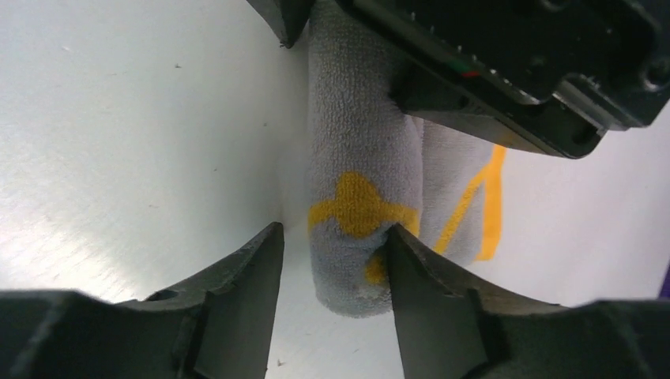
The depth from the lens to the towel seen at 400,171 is 0.125 m.
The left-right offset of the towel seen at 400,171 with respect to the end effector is 0.025 m to the right.
